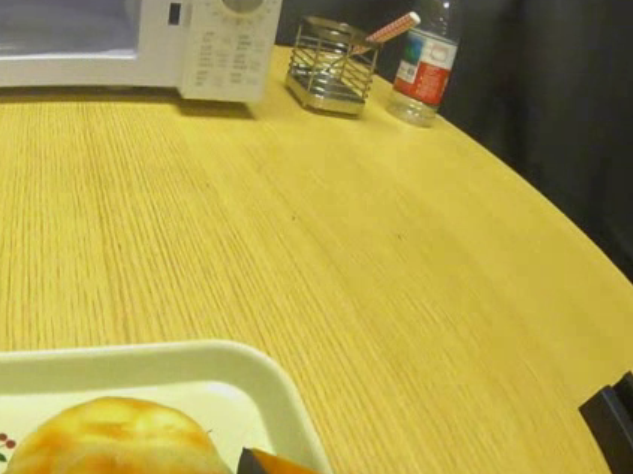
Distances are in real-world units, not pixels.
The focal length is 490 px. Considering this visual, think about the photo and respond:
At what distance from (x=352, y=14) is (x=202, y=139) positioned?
50.5 centimetres

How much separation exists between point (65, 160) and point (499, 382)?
330mm

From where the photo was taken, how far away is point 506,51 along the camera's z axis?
79.7 centimetres

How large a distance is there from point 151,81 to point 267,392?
12.66 inches

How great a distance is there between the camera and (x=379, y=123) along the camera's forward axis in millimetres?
544

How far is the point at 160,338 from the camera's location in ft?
0.706

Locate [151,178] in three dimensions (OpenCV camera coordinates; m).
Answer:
(-0.111, -0.047, 0.322)

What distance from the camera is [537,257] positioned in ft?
1.321

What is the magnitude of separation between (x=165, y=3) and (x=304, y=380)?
0.328 m

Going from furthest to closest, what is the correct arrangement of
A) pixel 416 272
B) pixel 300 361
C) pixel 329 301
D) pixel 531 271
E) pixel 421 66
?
pixel 421 66
pixel 531 271
pixel 416 272
pixel 329 301
pixel 300 361

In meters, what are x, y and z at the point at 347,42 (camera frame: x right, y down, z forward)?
(0.047, -0.217, 0.457)

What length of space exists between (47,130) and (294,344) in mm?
268

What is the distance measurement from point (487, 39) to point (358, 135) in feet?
1.704

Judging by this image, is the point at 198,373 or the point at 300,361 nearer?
the point at 198,373

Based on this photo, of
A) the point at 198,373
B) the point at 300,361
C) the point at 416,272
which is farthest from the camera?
the point at 416,272

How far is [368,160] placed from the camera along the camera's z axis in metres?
0.453

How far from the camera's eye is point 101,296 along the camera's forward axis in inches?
8.78

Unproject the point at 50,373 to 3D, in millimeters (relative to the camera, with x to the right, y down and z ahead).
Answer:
(-102, 63, 165)

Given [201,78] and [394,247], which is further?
[201,78]

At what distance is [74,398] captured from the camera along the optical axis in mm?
170

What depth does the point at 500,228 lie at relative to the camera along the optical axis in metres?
0.422

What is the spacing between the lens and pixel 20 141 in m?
0.311

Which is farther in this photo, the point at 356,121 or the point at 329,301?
the point at 356,121
